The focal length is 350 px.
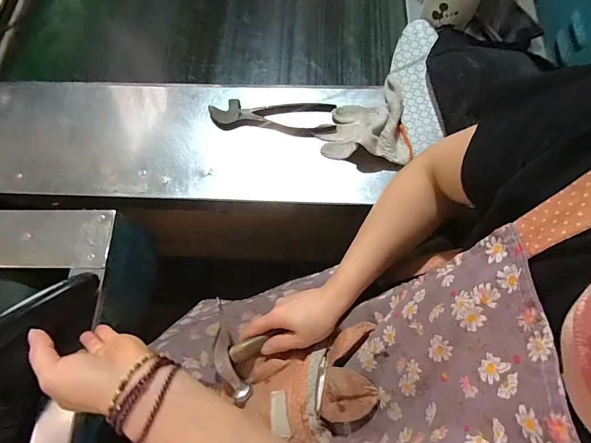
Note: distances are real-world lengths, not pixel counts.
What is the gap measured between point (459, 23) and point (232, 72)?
378mm

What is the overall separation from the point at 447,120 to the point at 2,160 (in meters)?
0.69

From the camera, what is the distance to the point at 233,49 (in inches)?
25.59

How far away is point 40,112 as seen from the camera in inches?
23.93

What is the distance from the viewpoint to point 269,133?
0.55 metres

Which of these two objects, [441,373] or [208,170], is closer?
[441,373]

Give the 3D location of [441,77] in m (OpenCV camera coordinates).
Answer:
(0.200, -0.198, 0.483)

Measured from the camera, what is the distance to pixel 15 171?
1.832 feet

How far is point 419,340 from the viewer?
316 millimetres

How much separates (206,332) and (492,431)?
37.3 centimetres

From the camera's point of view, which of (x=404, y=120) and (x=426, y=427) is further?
(x=404, y=120)

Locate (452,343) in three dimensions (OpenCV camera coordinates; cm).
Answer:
(12.7, 9.9, 28.7)

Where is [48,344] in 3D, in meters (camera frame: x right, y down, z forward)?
(-0.222, 0.110, 0.317)

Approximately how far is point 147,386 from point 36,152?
479mm

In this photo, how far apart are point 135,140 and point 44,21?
45.3 centimetres

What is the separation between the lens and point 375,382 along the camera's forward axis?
369mm

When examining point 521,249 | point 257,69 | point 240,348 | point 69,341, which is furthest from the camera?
point 257,69

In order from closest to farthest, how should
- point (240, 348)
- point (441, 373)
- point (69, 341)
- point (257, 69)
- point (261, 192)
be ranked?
point (441, 373) < point (69, 341) < point (240, 348) < point (261, 192) < point (257, 69)

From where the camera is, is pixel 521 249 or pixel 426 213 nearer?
pixel 521 249

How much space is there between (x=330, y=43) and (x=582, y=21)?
1.380ft

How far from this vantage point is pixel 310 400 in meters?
0.42

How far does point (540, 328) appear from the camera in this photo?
22.3 cm

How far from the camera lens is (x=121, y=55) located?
0.85m
